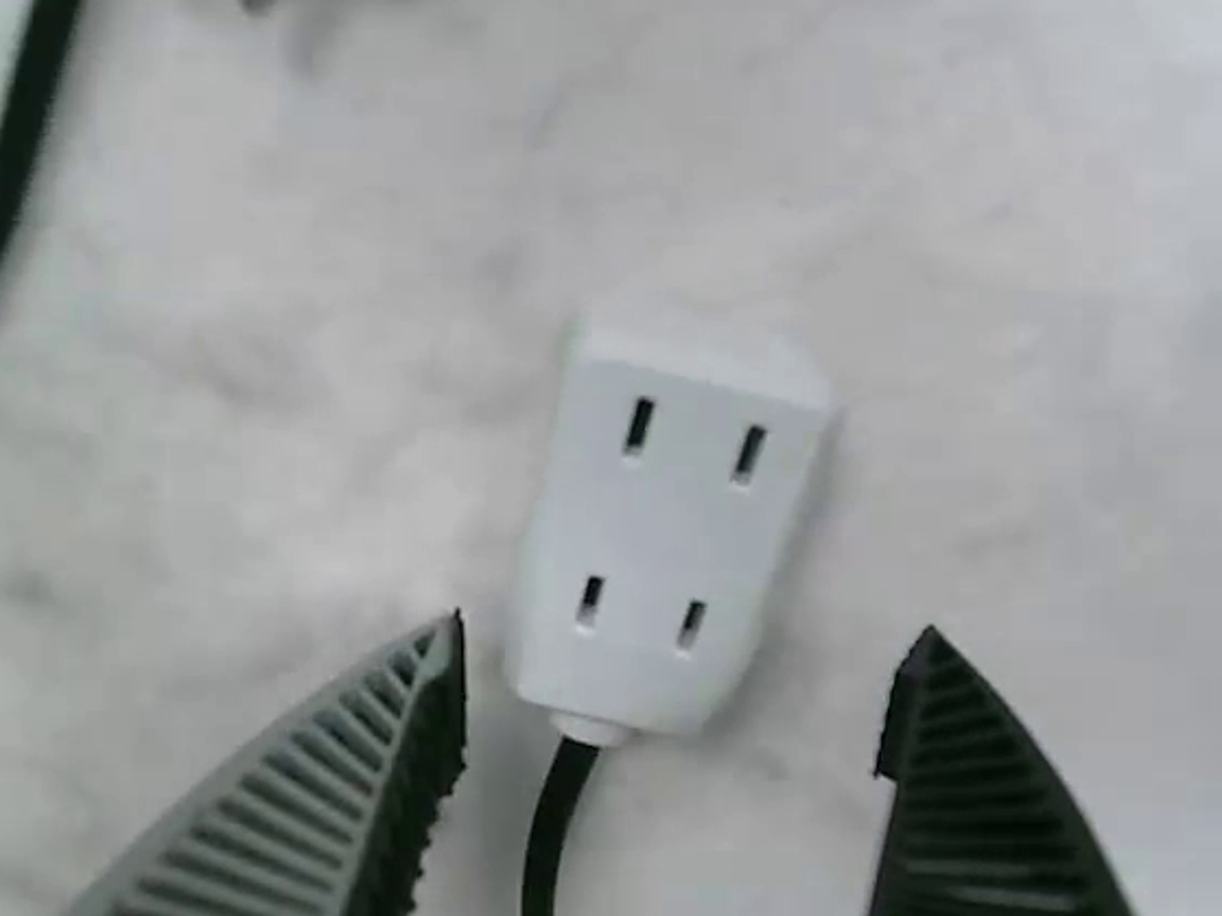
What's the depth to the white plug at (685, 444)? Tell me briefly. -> 0.118 m from the camera.
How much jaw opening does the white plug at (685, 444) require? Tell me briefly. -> roughly 0.031 m
